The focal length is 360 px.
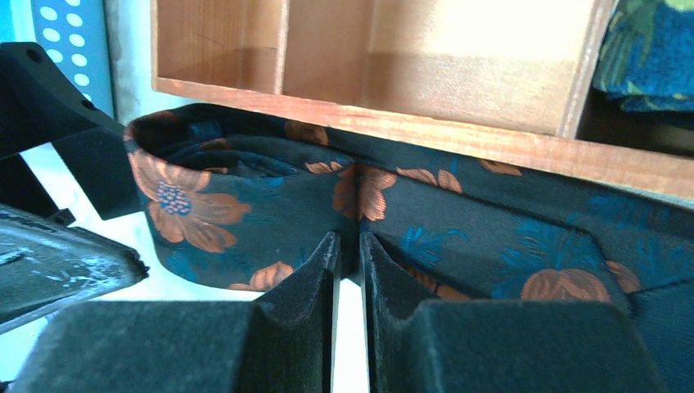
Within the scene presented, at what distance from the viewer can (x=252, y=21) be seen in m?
0.182

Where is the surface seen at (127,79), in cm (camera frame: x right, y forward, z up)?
(-18.1, 28.1, 9.8)

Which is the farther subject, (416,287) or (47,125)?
(47,125)

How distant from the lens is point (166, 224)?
5.28 inches

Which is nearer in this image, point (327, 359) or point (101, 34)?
point (327, 359)

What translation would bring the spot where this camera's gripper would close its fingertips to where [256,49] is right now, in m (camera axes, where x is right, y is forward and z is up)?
(-0.049, 0.033, 0.094)

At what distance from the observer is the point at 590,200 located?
99mm

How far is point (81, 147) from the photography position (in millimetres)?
189

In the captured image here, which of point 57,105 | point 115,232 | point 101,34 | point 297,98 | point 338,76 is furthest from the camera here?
point 115,232

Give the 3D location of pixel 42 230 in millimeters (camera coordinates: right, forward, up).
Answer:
(-101, 113, -9)

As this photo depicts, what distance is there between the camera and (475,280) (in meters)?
0.116

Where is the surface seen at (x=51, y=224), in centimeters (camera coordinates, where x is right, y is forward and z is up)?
(-10.2, 11.8, -0.7)

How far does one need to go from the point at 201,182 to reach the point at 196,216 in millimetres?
15

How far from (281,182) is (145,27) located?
0.220 m

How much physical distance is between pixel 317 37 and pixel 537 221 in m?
0.092

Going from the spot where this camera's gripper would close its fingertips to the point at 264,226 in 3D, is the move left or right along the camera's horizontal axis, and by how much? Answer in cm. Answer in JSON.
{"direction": "left", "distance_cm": 3.1}

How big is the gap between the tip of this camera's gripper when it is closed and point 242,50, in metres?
0.119

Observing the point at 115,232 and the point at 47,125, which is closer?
the point at 47,125

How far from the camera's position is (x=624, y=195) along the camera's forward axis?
0.310 ft

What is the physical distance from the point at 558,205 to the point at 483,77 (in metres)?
0.049

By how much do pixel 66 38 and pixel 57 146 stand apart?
0.134m

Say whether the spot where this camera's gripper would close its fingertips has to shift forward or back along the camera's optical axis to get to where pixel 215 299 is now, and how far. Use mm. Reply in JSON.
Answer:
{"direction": "forward", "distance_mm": 96}

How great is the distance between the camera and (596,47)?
0.063m

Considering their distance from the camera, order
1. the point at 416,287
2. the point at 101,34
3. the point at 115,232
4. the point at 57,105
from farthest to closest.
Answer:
1. the point at 115,232
2. the point at 101,34
3. the point at 57,105
4. the point at 416,287

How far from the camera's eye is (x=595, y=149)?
66 millimetres

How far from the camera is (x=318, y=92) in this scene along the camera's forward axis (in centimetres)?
12.8

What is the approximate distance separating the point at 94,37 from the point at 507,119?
0.321 m
